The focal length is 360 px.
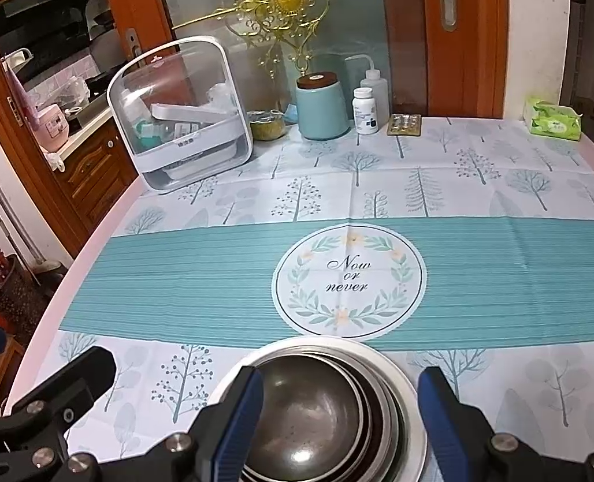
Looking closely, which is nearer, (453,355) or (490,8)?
(453,355)

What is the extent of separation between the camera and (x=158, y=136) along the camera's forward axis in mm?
648

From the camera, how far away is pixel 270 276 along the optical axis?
1.603ft

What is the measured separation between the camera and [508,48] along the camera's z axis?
0.614m

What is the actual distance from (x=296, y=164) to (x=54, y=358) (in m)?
0.578

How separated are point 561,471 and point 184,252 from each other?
1.890 ft

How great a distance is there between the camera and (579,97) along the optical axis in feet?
7.516

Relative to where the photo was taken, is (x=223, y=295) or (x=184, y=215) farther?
(x=184, y=215)

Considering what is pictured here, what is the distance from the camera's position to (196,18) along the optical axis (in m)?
0.734

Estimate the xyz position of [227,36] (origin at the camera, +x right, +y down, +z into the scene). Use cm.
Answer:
(-18.7, -51.6, 77.3)

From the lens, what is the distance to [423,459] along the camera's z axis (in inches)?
10.01

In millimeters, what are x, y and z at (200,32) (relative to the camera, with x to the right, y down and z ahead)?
(-256, -530, 758)

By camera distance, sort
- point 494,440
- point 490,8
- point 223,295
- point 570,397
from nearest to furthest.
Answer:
1. point 494,440
2. point 570,397
3. point 223,295
4. point 490,8

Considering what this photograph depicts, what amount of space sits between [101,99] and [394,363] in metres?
1.932

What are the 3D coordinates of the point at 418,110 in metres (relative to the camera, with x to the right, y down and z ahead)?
(0.295, -0.337, 0.813)

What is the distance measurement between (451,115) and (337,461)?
0.815 m

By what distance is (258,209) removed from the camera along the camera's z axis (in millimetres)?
613

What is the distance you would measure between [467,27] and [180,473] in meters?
0.868

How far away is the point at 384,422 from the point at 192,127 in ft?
2.035

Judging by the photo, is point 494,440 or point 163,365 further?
point 163,365

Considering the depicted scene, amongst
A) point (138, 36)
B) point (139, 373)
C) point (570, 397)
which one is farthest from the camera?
point (138, 36)

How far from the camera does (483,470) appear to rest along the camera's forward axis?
0.211 ft

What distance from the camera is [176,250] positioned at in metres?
0.581
